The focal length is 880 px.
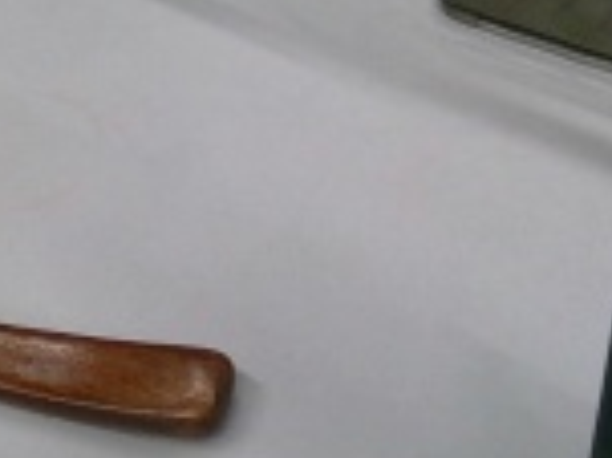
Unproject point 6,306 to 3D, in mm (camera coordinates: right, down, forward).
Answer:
(-58, 15, 163)

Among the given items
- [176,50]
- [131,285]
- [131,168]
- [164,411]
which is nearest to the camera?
[164,411]

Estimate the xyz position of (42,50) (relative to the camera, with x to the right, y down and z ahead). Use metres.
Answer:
(-0.066, -0.045, 0.217)

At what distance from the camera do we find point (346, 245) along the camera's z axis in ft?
0.56

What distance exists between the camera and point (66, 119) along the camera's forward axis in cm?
19.9

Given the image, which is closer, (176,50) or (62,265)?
(62,265)

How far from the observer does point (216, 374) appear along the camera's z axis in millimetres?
145

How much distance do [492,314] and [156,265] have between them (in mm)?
63

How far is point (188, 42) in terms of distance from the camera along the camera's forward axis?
217 millimetres

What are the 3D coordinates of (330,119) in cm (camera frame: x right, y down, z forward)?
(0.5, -2.4, 19.6)

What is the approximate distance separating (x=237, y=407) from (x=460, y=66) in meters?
0.10

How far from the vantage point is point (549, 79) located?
0.20m

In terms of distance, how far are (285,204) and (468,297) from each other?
4.1 centimetres

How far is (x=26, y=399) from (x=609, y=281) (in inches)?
4.14

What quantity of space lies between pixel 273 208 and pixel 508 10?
0.249ft

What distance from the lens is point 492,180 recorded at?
0.600 feet

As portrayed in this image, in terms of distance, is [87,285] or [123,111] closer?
[87,285]

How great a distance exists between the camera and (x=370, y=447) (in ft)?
0.47

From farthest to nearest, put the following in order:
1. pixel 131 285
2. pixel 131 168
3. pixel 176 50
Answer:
1. pixel 176 50
2. pixel 131 168
3. pixel 131 285

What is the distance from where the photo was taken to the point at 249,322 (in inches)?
6.28

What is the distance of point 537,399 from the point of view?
0.15 meters

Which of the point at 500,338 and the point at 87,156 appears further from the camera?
the point at 87,156
